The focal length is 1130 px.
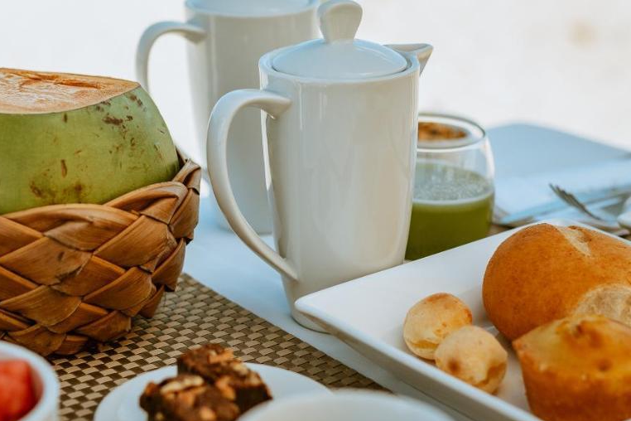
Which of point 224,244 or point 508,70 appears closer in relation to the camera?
point 224,244

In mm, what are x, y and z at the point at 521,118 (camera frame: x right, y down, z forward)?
(613, -273, 3389)

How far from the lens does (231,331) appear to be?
3.06 ft

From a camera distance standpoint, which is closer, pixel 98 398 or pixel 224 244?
pixel 98 398

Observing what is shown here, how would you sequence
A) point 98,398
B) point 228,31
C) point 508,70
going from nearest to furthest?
point 98,398
point 228,31
point 508,70

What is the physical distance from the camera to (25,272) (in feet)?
2.68

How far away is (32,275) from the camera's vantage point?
82 centimetres

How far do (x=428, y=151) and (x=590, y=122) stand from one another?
99.4 inches

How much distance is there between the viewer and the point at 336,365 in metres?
0.87

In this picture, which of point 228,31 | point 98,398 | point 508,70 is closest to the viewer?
point 98,398

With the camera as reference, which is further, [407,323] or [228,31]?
[228,31]

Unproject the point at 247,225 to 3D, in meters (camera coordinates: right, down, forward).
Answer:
(-0.06, 0.01, 0.91)

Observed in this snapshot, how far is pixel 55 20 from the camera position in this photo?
392cm

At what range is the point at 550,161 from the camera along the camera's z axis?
136 centimetres

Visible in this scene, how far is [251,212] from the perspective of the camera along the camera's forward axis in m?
1.15

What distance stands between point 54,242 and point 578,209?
1.91 feet

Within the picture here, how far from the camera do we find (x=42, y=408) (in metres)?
0.61

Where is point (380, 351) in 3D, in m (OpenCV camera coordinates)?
(0.05, 0.10, 0.79)

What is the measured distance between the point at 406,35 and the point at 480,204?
2925 millimetres

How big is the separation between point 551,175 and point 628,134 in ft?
7.24

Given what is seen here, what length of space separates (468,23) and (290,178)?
3492 mm

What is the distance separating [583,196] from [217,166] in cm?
47

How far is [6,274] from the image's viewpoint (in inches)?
31.9
